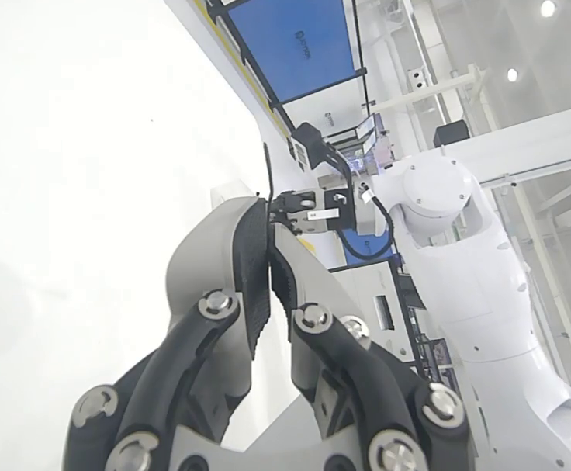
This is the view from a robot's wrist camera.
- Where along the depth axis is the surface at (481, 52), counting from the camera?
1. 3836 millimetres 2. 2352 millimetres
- 1. 3836 millimetres
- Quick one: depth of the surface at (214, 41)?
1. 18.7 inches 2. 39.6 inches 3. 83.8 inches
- 3. 83.8 inches
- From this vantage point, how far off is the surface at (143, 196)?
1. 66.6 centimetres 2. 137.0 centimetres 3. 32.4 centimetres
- 3. 32.4 centimetres
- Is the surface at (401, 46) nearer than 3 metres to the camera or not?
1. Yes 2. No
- 2. No
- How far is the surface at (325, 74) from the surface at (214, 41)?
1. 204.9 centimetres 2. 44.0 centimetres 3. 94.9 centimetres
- 3. 94.9 centimetres
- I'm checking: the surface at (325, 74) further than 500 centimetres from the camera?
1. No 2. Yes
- 1. No
